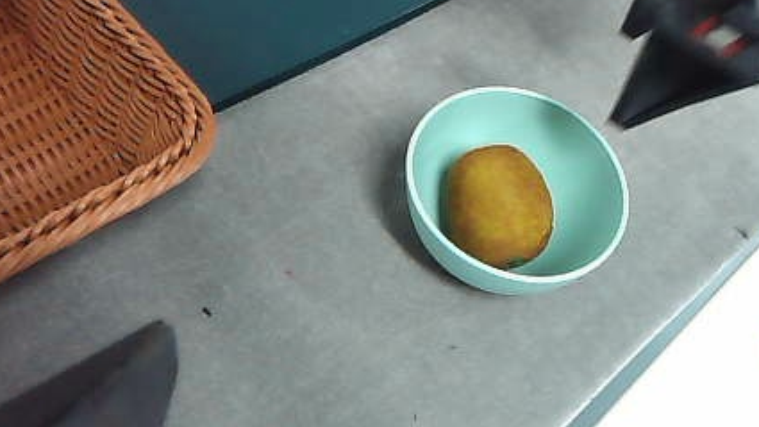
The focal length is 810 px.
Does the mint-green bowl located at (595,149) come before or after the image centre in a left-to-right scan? After
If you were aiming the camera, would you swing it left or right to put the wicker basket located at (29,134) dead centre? Left
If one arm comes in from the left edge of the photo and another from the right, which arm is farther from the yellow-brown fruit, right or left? Left
